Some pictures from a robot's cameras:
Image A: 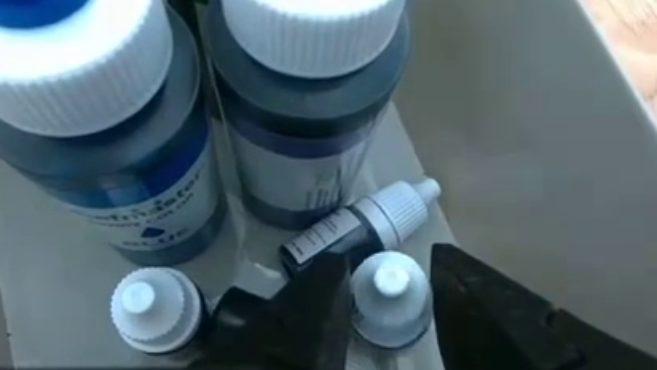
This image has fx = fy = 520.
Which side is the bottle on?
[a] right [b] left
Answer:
b
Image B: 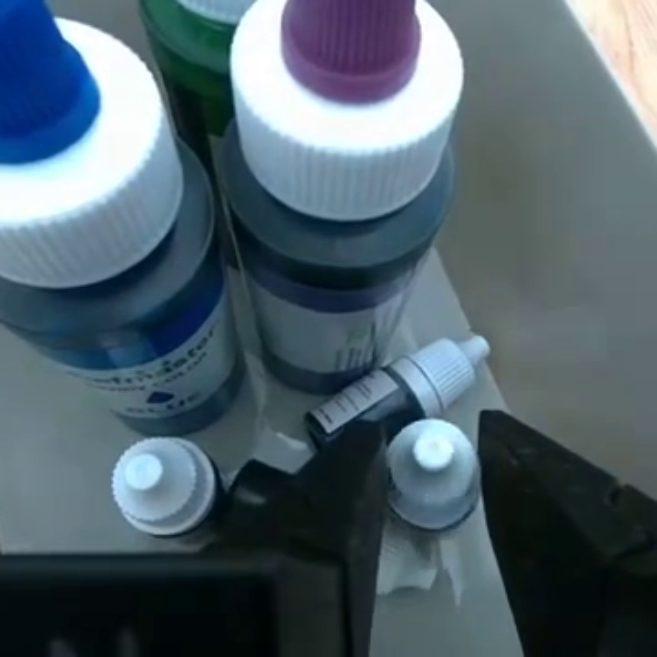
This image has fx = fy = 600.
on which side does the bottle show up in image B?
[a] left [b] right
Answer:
a
